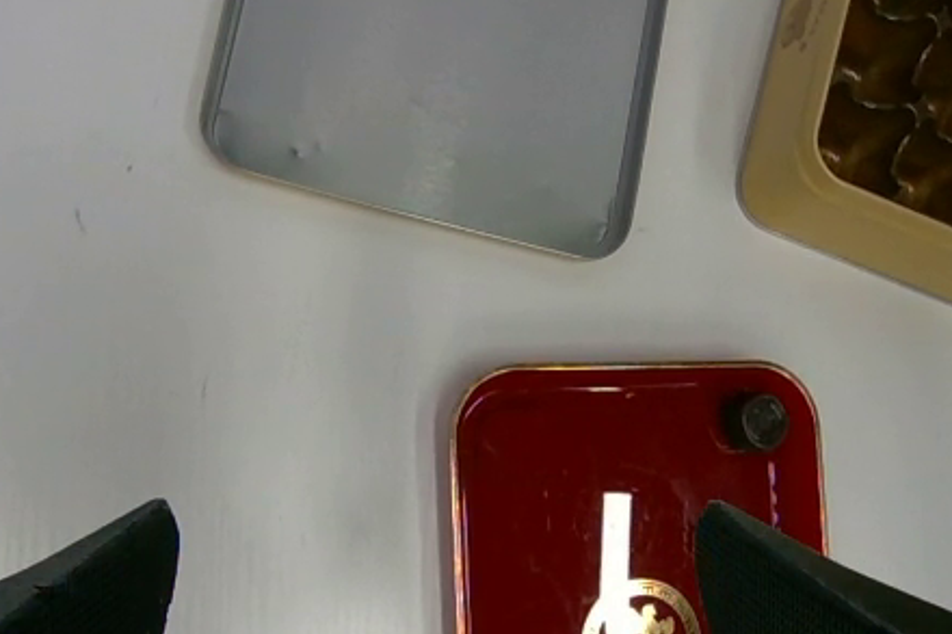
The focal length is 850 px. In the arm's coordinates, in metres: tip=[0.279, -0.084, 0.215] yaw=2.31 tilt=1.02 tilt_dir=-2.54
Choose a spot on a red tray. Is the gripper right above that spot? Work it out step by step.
Red tray: pixel (578, 464)
Spot straight below the gripper: (335, 533)
Gap right in the image ≈ 0.103 m
Gap up in the image ≈ 0.030 m
Image right, in the arm's axes = (cos(yaw), sin(yaw)) = (cos(2.31), sin(2.31)) = (-0.674, 0.739)
Image up, in the arm's axes = (-sin(yaw), cos(yaw)) = (-0.739, -0.674)
Move = gap right · image right + gap up · image up = 0.103 · (-0.674, 0.739) + 0.030 · (-0.739, -0.674) = (-0.092, 0.056) m
Target = tip + move = (0.279, -0.084) + (-0.092, 0.056) = (0.187, -0.028) m
Length of the move = √((-0.092)² + 0.056²) = 0.108 m
Lined up (within 0.02 m)? 0.108 ≥ 0.02, so no
